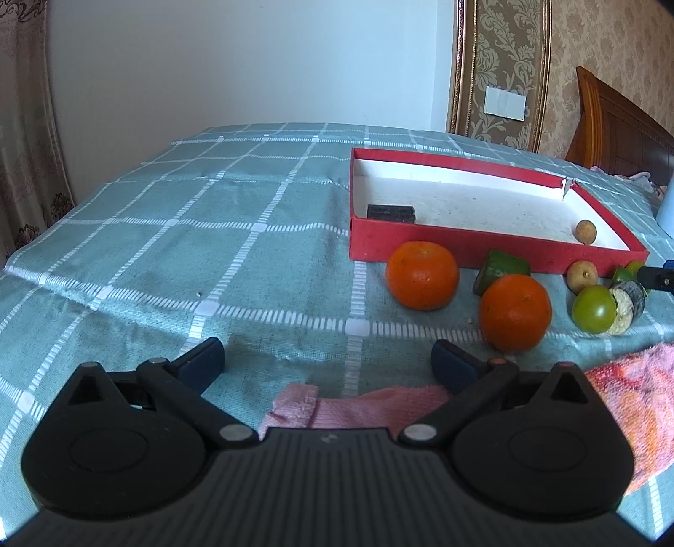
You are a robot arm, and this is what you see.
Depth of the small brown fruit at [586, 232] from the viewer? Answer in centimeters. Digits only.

24.4

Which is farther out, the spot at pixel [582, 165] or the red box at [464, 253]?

spot at pixel [582, 165]

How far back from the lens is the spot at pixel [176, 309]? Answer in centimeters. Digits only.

17.4

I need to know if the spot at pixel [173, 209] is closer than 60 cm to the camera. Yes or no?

yes

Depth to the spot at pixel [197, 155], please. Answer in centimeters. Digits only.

44.8

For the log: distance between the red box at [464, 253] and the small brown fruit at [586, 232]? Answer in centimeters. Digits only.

18.3

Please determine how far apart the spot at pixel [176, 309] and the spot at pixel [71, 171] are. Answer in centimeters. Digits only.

98.9

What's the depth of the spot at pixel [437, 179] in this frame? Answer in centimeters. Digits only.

35.1

